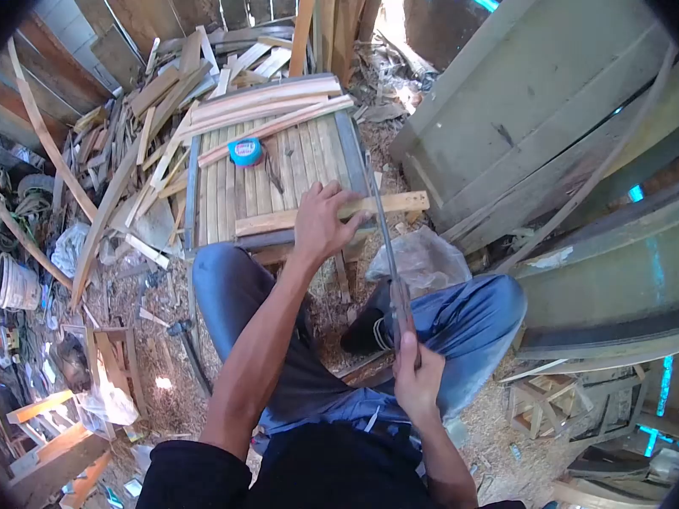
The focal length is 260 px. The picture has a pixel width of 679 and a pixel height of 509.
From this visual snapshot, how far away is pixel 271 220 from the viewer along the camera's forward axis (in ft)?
1.35

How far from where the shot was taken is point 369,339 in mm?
719

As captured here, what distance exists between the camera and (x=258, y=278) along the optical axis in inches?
14.00

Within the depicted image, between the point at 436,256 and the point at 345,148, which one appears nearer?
the point at 345,148

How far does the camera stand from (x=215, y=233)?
16.55 inches

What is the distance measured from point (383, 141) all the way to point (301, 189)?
582mm

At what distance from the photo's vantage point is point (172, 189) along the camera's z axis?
74.0cm

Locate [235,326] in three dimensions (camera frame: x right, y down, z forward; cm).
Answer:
(-14.0, 9.6, 32.1)

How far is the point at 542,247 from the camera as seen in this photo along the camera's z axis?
508mm

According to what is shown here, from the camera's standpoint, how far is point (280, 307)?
1.042 feet

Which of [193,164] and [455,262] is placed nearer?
[193,164]

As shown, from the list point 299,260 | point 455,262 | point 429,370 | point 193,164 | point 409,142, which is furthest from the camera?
point 409,142

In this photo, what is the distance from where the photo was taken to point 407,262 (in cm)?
75.3

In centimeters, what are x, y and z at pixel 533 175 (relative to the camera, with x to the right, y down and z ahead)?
(42.5, -17.7, 43.8)

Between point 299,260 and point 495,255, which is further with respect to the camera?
point 495,255

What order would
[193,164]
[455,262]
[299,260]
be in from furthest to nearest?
[455,262], [193,164], [299,260]

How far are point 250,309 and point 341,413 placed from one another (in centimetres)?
22.5

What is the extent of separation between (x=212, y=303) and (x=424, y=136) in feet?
2.29

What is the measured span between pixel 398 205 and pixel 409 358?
237mm

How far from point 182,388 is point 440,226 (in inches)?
40.27

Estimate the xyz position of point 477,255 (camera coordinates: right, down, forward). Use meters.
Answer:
(0.415, 0.001, 0.708)

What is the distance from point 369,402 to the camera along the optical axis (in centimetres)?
38.4

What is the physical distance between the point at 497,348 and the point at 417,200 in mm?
290
